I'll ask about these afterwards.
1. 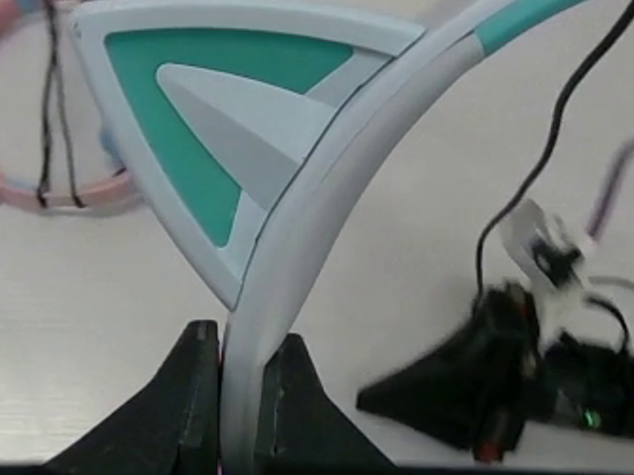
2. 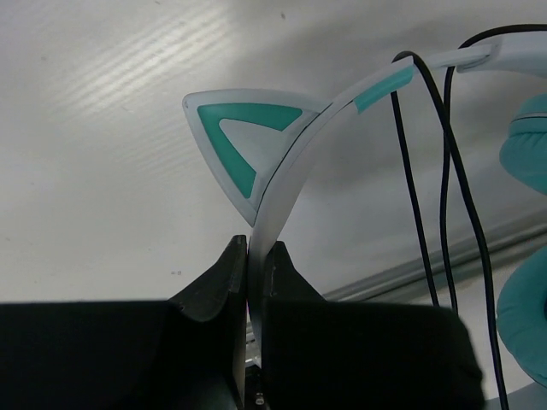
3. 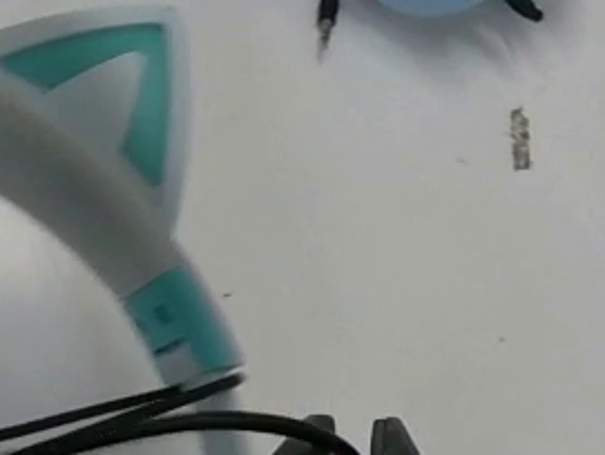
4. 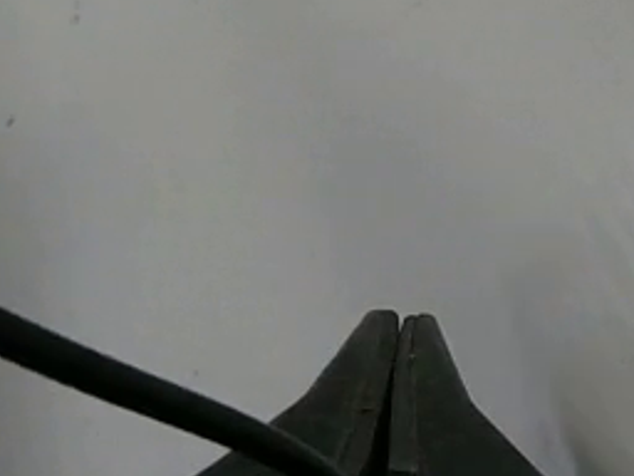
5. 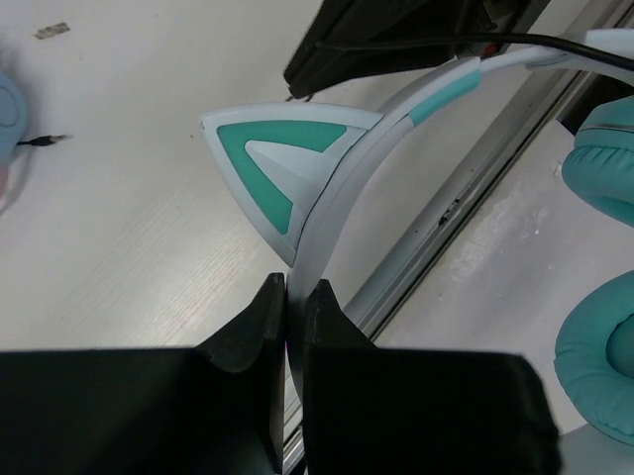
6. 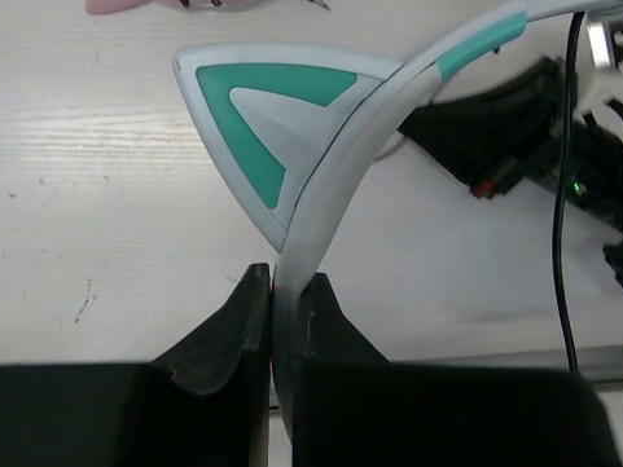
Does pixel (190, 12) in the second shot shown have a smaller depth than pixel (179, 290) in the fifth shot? yes
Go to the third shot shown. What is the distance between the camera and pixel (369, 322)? 35.3 centimetres
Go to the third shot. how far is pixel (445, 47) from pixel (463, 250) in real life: 9.6 centimetres
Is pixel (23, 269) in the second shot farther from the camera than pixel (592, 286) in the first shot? no
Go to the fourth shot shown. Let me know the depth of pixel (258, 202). 22.6 centimetres
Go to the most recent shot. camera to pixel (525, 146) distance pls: 36.5 centimetres
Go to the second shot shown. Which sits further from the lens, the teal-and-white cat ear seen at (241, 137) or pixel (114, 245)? pixel (114, 245)
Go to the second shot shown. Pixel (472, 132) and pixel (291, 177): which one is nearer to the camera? pixel (291, 177)
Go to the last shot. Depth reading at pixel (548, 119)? 34.7 centimetres
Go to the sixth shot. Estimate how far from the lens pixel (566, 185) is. 37.5 centimetres
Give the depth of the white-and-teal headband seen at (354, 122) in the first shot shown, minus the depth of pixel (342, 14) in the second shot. -8.2 centimetres
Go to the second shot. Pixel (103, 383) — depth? 2.9 centimetres
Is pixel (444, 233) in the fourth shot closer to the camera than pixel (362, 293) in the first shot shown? yes
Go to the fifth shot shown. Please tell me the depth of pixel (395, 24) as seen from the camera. 15.9 centimetres
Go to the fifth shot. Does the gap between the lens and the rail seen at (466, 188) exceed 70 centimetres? no
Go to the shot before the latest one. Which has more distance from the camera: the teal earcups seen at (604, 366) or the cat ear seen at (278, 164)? the teal earcups
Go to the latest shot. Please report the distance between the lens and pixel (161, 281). 43.1 centimetres
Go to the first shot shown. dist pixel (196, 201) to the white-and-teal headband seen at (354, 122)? 2.9 centimetres
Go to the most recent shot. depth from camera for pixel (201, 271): 43.3 centimetres
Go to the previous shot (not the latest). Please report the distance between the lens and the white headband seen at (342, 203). 12.0 centimetres
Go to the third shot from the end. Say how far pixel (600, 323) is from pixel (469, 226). 3.5 centimetres
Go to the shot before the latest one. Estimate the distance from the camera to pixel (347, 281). 38.7 centimetres
